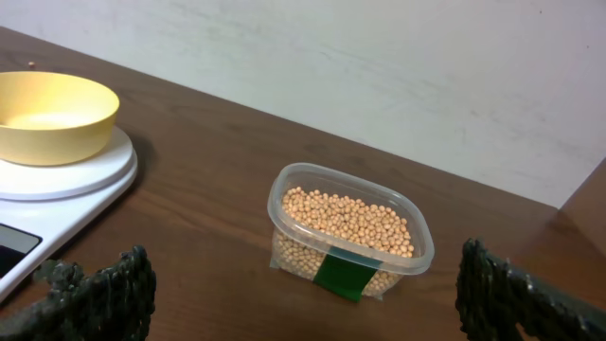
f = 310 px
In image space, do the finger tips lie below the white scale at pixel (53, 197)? Yes.
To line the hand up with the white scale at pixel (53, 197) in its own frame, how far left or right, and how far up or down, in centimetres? 21.4 cm to the left, then 6.0 cm down.
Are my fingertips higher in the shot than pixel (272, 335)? Yes.
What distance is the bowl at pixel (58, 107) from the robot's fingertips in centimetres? 36.0 cm.
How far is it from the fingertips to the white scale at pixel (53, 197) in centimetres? 27.1 cm.
